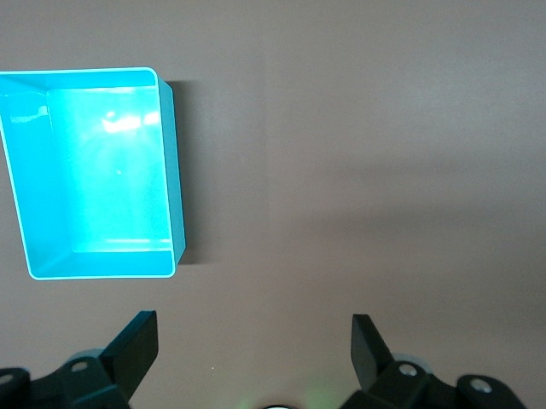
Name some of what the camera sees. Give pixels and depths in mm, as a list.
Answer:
- bin [175,170]: 570 mm

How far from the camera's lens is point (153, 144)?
58.5cm

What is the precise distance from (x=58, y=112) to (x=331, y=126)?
1.570 feet

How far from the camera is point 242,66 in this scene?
55.8 cm

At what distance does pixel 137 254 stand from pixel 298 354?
14.83 inches

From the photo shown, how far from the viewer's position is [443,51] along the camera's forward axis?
0.553 metres

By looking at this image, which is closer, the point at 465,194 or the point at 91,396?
the point at 91,396

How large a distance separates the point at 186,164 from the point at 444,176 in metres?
0.467

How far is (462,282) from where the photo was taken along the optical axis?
64.2 centimetres

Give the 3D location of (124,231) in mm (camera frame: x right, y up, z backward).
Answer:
(-283, -44, -619)

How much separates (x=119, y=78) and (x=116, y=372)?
1.664 ft

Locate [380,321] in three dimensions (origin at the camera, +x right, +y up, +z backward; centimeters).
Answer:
(21.1, -22.8, -66.0)

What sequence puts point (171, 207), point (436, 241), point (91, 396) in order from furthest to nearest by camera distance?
point (436, 241) > point (171, 207) > point (91, 396)

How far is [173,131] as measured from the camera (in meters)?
0.564

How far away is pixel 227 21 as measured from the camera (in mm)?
543

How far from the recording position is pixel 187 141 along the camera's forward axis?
0.584 meters

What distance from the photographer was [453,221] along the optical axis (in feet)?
2.022

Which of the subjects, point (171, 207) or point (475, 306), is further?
point (475, 306)
